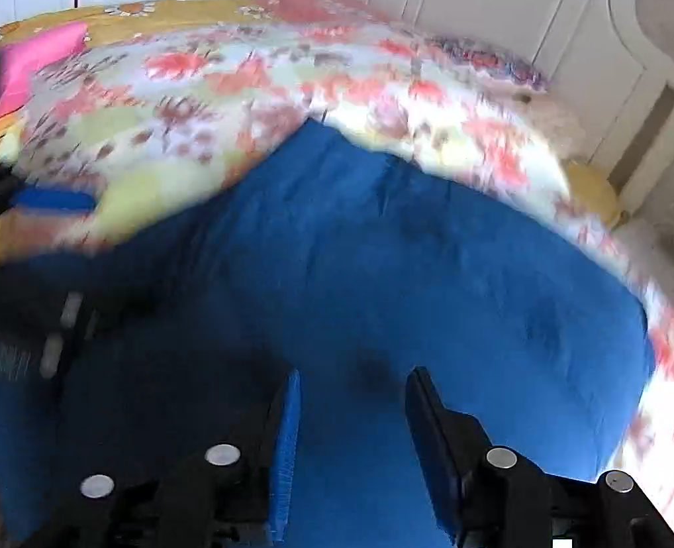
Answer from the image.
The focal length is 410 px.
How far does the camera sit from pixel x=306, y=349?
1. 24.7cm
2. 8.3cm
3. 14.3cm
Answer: 3.
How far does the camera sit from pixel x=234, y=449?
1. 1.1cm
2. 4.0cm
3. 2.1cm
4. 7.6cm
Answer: 4.
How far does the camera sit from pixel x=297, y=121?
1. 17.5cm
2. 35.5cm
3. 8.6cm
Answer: 2.
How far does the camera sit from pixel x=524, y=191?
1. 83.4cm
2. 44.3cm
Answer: 2.
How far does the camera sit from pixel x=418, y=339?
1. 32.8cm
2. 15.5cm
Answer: 2.
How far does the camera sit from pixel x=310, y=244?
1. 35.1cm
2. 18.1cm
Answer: 2.
